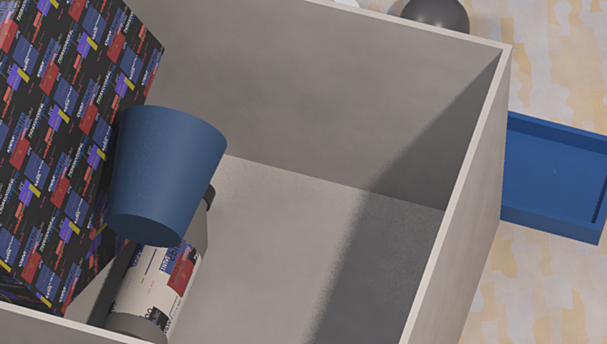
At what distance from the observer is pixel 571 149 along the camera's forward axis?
1941 millimetres

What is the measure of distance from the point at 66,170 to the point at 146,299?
14.9 cm

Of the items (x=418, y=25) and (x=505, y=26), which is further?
(x=505, y=26)

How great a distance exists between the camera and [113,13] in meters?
1.739

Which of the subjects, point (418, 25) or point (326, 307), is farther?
point (326, 307)

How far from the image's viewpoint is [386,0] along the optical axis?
2031mm

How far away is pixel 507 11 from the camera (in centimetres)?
202.2

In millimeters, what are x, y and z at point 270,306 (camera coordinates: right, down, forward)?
(-24, 99, 1868)

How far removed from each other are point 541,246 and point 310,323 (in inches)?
7.32

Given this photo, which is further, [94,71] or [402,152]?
[402,152]

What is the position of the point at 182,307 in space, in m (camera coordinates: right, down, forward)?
(-0.088, 0.099, 1.843)

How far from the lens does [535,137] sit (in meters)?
1.948

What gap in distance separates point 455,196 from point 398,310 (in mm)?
224

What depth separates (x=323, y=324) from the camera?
1858 millimetres

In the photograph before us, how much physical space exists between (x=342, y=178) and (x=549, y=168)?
159 millimetres

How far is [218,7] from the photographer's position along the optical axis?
179.3cm

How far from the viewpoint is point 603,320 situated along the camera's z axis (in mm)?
1858
